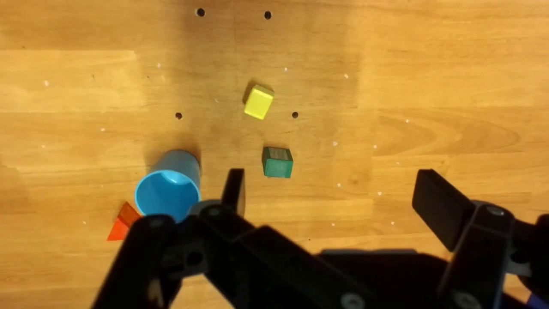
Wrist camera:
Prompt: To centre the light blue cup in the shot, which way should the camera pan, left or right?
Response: left

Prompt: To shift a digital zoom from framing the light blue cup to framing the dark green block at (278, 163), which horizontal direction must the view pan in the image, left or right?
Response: right

